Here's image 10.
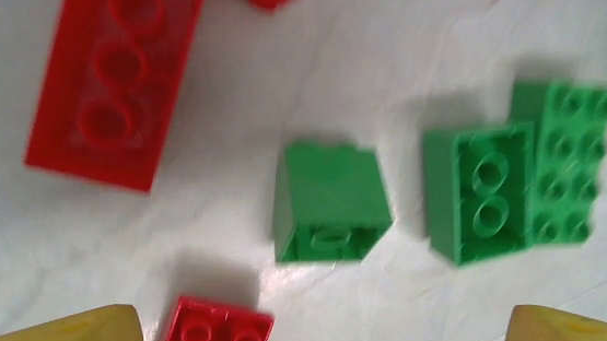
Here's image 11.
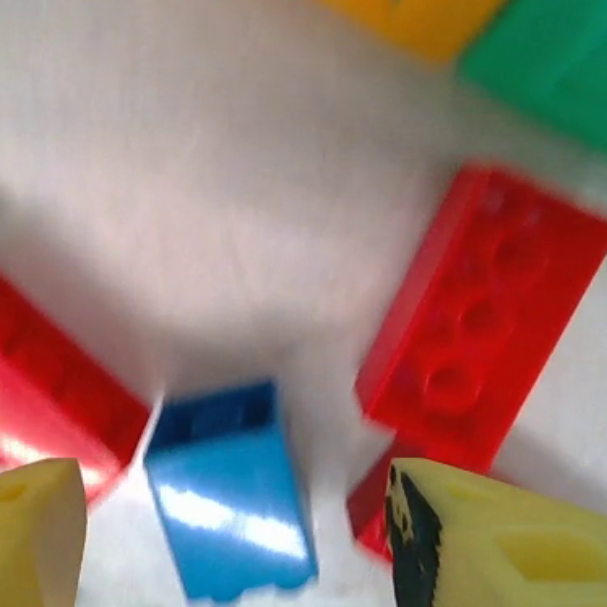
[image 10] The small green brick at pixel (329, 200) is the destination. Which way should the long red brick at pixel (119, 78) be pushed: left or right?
right
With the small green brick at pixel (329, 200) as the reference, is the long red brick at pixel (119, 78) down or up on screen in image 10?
up
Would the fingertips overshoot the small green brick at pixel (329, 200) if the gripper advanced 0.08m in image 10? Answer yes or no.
yes
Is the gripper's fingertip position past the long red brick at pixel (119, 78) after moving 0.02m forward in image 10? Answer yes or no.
no
